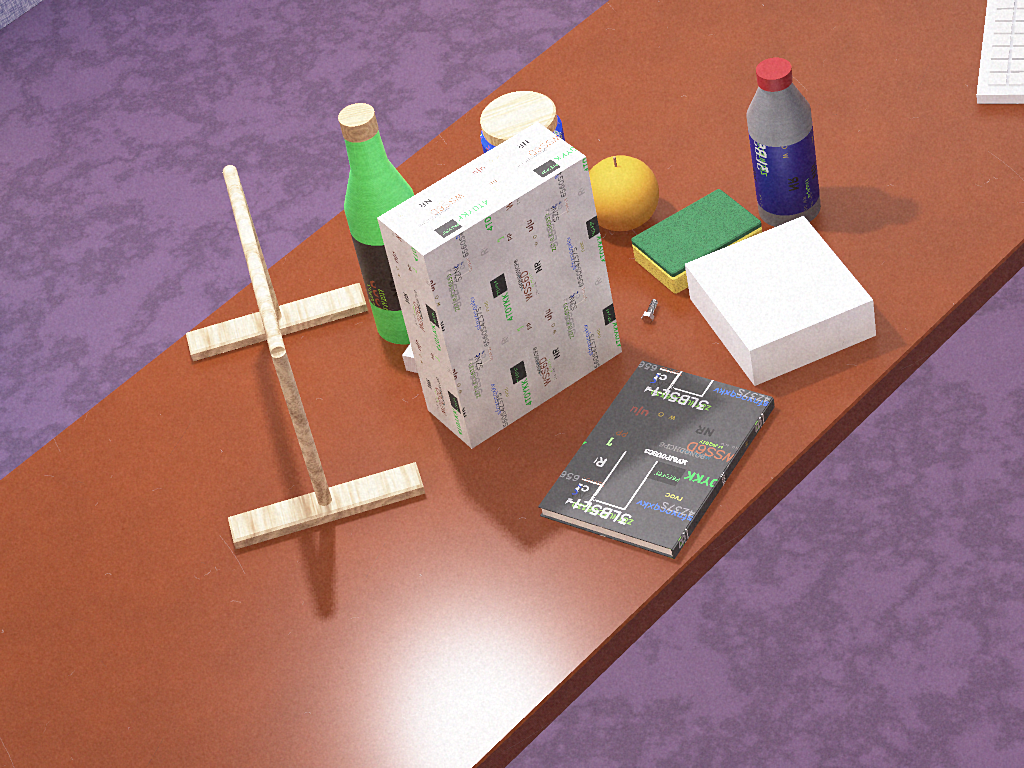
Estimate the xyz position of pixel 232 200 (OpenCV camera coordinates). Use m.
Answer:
(-0.230, -0.151, 2.074)

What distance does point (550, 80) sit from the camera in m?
2.42

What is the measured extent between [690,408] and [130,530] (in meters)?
0.47

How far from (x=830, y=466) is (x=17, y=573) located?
4.344 ft

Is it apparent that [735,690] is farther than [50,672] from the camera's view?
Yes

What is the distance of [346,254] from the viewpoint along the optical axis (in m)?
2.29

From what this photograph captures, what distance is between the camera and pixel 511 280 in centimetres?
201.1

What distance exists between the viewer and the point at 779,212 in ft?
7.24

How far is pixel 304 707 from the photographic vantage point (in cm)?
191.7

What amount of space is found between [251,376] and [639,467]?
0.38 metres

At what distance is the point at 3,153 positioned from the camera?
12.695ft

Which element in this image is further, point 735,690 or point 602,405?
point 735,690

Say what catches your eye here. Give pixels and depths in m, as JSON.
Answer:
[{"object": "box", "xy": [780, 300], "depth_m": 2.091}]

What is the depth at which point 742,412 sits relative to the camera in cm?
204.8

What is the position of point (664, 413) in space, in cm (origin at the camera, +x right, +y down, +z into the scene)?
(12.5, 2.4, 206.2)

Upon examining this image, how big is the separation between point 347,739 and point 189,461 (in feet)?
1.14

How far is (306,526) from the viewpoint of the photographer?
204.7 centimetres
